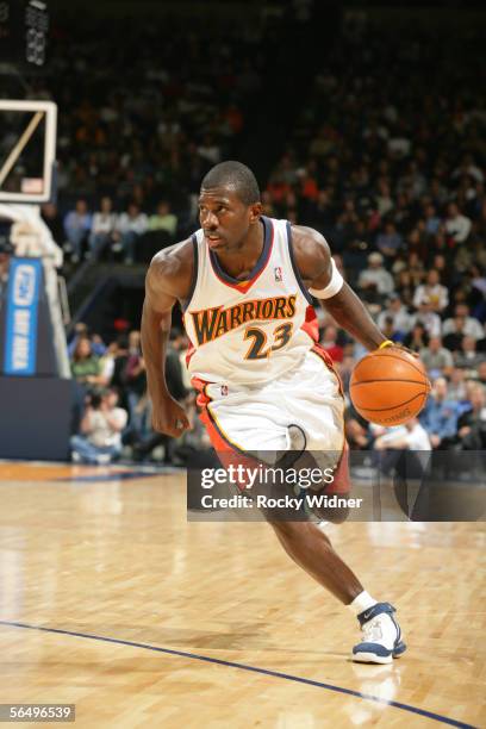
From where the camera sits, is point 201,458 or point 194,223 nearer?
point 201,458

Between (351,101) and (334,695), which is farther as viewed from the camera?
(351,101)

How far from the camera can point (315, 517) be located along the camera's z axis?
15.2 ft

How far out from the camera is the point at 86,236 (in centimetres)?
1645

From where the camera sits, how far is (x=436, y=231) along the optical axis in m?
15.7

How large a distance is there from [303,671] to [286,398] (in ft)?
3.47

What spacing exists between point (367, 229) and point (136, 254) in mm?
3293

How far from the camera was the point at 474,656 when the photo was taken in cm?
450

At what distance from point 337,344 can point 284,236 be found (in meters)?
9.09

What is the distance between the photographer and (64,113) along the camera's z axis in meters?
19.8

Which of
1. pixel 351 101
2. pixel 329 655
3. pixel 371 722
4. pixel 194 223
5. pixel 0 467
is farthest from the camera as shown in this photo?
pixel 351 101

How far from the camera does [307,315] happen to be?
15.4 feet

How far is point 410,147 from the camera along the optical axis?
18156 mm

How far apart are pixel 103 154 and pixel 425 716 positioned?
631 inches

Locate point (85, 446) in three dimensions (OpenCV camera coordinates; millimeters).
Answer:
(-1814, 938, 13109)

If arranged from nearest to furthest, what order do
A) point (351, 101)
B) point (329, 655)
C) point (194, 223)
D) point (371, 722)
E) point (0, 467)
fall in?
point (371, 722) < point (329, 655) < point (0, 467) < point (194, 223) < point (351, 101)

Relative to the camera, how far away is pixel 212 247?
4.38 meters

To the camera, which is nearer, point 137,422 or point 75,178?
point 137,422

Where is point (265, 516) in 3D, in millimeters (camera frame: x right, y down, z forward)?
(85, 584, 4383)

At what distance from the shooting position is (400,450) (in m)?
11.3

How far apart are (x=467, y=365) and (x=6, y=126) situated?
9797mm

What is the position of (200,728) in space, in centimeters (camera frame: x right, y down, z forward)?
(-13, 109, 342)

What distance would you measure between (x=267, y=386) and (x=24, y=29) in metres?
8.42
